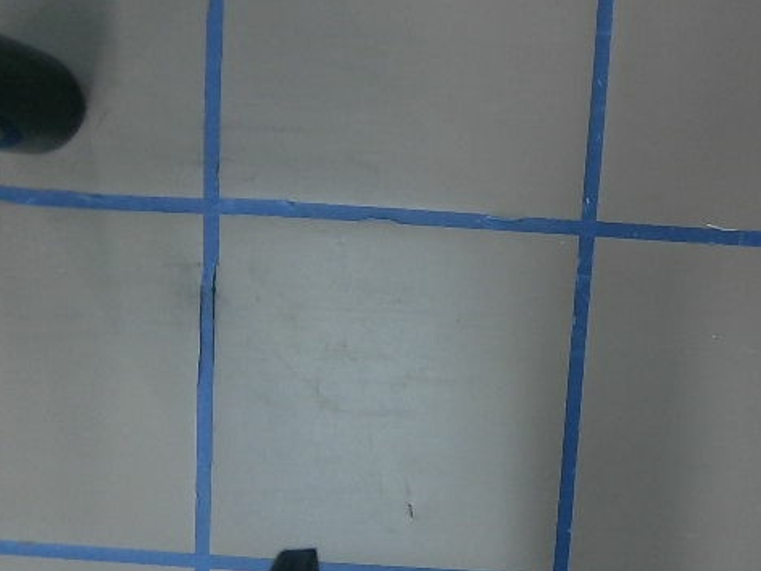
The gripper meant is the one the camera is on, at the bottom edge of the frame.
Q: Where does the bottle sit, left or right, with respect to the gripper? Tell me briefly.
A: Left.
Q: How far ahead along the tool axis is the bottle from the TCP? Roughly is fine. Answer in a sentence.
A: I'd say 271 millimetres.
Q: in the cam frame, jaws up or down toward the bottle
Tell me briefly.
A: Up, as the camera sees it.
